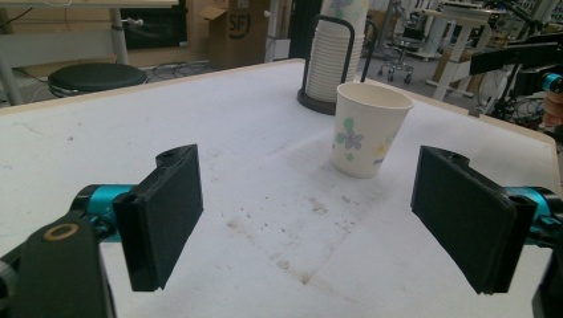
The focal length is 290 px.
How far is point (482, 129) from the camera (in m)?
0.468
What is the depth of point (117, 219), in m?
0.068
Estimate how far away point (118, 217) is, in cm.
6.8
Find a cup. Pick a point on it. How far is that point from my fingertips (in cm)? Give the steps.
Where the fingertips would meet: pixel (306, 178), depth ≈ 11.4 cm
Cup: pixel (373, 107), depth ≈ 25.2 cm
Ahead = object depth − fingertip depth = 25.2 − 11.4 = 13.8 cm
Right of the fingertips ≈ 7.1 cm
Down from the fingertips ≈ -5.2 cm
Total distance = √(ahead² + right² + down²) = √(13.8² + 7.1² + (-5.2)²) = 16.4 cm
